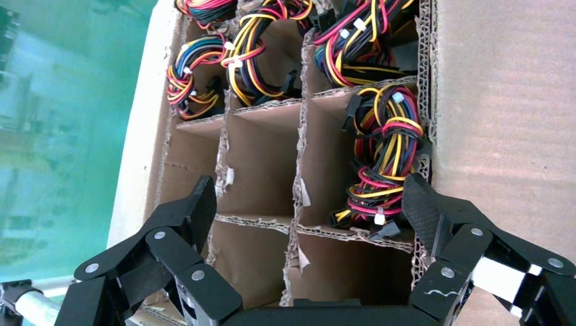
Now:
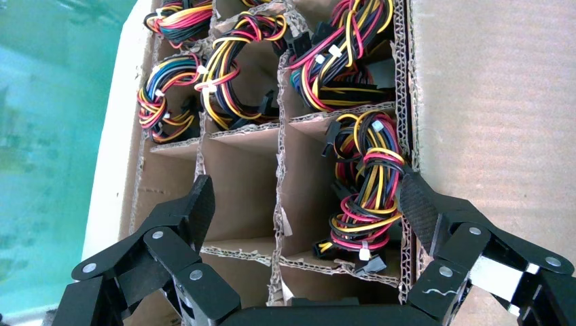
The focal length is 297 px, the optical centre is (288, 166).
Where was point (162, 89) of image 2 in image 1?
[190, 66]
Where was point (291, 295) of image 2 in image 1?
[307, 262]
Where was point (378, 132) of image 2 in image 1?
[398, 103]
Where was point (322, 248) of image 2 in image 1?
[339, 217]
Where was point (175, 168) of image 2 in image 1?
[199, 146]
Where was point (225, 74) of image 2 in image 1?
[251, 50]
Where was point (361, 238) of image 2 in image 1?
[377, 204]
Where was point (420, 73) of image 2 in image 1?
[441, 45]
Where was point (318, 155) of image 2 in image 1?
[338, 130]
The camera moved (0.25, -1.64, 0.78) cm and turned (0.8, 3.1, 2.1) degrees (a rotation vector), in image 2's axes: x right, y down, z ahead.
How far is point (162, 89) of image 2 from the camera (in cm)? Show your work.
Same point in image 1: (190, 66)
Lens distortion: small
With the camera's turn undone = (190, 66) rotated by (-0.8, -3.1, -2.1) degrees = (169, 73)
Parallax in y = 73 − 89 = -16 px
Pixels from centre = 73 − 166 = -93 px
Depth = (focal length × move down − pixels from centre × move ahead) ÷ parallax = (297 × (-1.64) − (-93) × 0.78) ÷ (-16) = (-487.08 − (-72.54)) ÷ (-16) = -414.54 ÷ (-16) = 25.9 cm
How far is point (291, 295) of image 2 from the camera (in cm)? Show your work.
Same point in image 1: (307, 262)
Lens distortion: small
With the camera's turn undone = (307, 262) rotated by (-0.8, -3.1, -2.1) degrees = (295, 266)
Parallax in y = 266 − 295 = -29 px
Pixels from centre = 266 − 166 = 100 px
Depth = (focal length × move down − pixels from centre × move ahead) ÷ parallax = (297 × (-1.64) − 100 × 0.78) ÷ (-29) = (-487.08 − 78) ÷ (-29) = -565.08 ÷ (-29) = 19.5 cm
